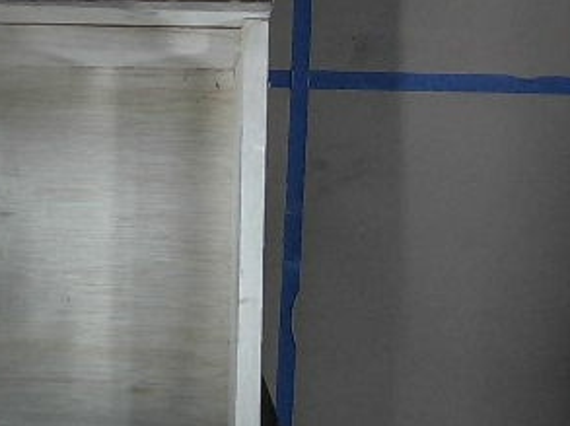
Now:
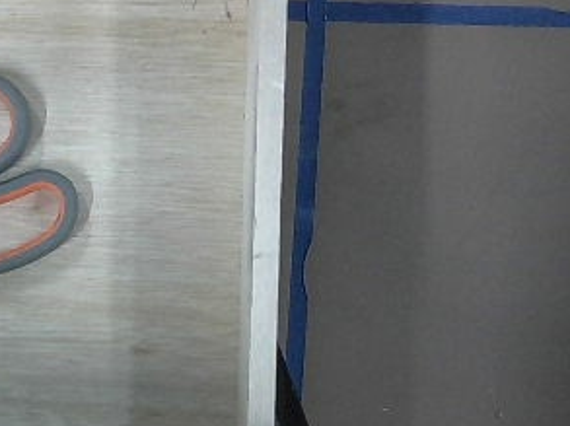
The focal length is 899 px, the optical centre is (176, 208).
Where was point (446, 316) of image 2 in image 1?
[425, 361]
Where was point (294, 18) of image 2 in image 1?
[279, 85]
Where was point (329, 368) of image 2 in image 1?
[317, 411]
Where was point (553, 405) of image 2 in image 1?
out of view
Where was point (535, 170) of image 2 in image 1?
[505, 224]
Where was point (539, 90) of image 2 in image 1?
[506, 150]
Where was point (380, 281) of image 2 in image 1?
[363, 328]
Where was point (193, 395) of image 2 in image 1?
out of view
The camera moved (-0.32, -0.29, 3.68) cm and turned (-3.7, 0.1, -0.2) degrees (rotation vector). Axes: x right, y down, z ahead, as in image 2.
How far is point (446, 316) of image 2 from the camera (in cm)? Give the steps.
In image 1: (425, 361)
Lens distortion: small
With the camera's turn undone = (425, 361) rotated by (3.7, -0.1, 0.2) degrees = (421, 303)
Parallax in x = 421 - 446 = -25 px
Pixels from centre = 421 - 176 = 245 px
Depth = (focal length * move right - pixels from centre * move ahead) / parallax = (899 * (-0.32) - 245 * 3.68) / (-25) = (-287.68 - 901.6) / (-25) = -1189.28 / (-25) = 47.6 cm
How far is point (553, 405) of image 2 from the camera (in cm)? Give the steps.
In image 1: out of view, so can't triangulate
Depth by eye ≈ 48.9 cm
